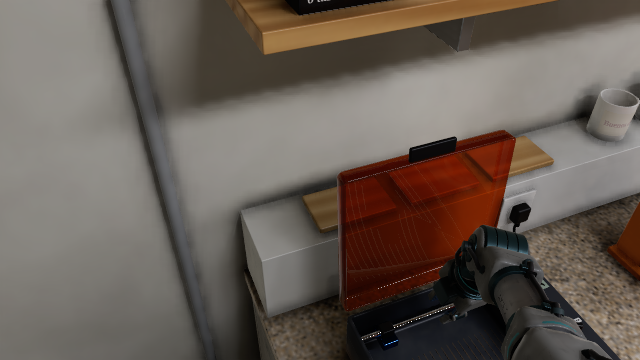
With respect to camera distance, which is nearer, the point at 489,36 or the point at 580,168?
the point at 489,36

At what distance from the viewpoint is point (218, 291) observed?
114.1 cm

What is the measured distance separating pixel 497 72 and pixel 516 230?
366 mm

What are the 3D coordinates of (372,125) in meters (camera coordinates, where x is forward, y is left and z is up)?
(1.016, -0.102, 0.106)

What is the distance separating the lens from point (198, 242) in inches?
40.48

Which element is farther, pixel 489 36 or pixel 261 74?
pixel 489 36

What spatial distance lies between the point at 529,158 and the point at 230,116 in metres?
0.644

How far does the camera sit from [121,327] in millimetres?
1092

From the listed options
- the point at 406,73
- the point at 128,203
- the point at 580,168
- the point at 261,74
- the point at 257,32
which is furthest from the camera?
the point at 580,168

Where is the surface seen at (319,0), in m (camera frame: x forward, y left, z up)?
(0.547, 0.001, 0.189)

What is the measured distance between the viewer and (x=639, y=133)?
1.203m

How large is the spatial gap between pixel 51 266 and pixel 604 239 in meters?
1.152

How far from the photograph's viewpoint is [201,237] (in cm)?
102.3

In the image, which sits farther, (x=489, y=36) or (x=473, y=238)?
(x=489, y=36)

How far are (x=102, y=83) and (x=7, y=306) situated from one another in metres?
0.481

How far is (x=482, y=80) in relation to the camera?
1.056m

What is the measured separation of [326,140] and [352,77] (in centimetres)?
13.4

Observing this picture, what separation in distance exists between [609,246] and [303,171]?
2.274ft

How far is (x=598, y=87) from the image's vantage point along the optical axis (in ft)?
3.991

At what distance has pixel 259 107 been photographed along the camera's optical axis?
0.891 meters

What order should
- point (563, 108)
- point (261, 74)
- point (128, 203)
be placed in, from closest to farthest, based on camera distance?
point (261, 74), point (128, 203), point (563, 108)

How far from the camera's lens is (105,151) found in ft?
2.722

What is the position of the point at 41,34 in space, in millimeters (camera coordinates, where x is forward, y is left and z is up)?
(690, 369, 193)
